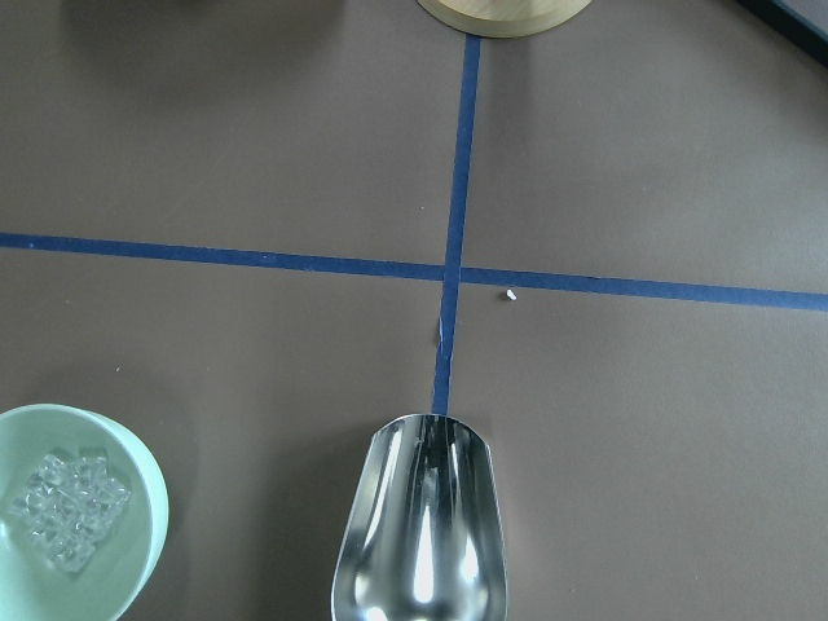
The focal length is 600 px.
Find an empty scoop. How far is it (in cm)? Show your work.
Location: (422, 529)
Endpoints: (349, 517), (500, 517)
Size in pixels = 500 − 349 = 151 px
Actual size ≈ 8.8 cm
Depth = focal length × actual size ÷ size in pixels = 600 × 8.8 ÷ 151 = 35.0 cm
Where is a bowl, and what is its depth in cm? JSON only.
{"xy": [130, 445], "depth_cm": 35.5}
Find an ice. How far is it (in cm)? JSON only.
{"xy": [64, 503], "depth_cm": 38.2}
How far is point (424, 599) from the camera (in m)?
0.340
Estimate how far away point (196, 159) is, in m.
0.404
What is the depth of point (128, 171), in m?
0.407
